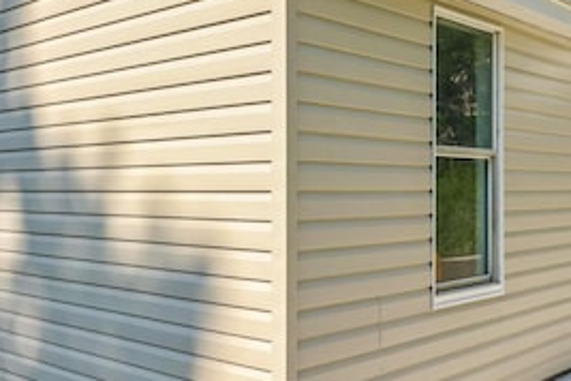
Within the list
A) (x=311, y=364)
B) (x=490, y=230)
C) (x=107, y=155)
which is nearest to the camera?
(x=311, y=364)

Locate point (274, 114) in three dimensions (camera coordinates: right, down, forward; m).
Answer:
(-0.06, -0.34, 3.14)

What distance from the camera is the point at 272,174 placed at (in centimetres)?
317

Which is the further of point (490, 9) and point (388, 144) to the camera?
point (490, 9)

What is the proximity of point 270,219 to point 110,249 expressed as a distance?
123cm

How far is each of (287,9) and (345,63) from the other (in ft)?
1.58

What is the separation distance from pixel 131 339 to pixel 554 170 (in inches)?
130

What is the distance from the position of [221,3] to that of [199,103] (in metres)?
0.50

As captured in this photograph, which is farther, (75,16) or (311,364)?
(75,16)

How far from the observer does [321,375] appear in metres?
3.35

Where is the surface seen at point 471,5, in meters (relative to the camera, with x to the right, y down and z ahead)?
(1.11, -1.13, 4.40)

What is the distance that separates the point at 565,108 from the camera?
18.2ft

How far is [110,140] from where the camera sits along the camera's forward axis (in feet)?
12.9

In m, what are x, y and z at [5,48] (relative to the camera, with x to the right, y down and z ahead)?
(-1.94, -0.98, 4.64)

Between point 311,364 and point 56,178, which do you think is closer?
point 311,364

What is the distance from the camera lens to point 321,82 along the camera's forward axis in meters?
3.32

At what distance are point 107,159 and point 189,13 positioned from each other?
992mm

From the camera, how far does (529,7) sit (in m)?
4.55

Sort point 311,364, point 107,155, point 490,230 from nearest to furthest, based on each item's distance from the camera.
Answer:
point 311,364
point 107,155
point 490,230

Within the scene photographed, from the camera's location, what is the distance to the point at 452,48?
14.3 ft

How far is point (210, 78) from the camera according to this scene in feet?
11.3

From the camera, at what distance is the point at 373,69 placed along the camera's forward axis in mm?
3640

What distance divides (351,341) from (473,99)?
1846 mm
